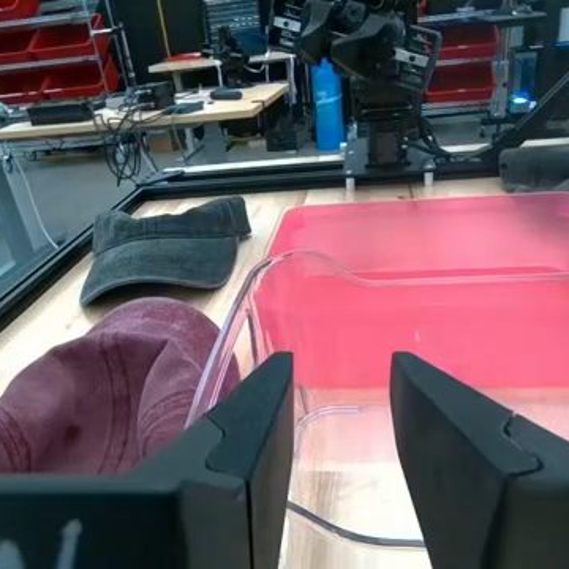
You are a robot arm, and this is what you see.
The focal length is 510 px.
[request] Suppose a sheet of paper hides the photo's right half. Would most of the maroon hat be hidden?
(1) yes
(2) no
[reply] 2
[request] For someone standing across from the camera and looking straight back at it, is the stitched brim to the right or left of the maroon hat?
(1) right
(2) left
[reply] 2
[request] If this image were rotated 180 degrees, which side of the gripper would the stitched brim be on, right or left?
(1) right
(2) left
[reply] 1
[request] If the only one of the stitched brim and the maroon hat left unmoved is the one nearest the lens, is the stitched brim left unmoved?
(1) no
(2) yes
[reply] 1
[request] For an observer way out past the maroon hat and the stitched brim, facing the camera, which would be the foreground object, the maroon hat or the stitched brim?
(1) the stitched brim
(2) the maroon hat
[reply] 1
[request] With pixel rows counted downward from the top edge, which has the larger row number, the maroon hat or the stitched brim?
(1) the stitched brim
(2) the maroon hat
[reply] 2
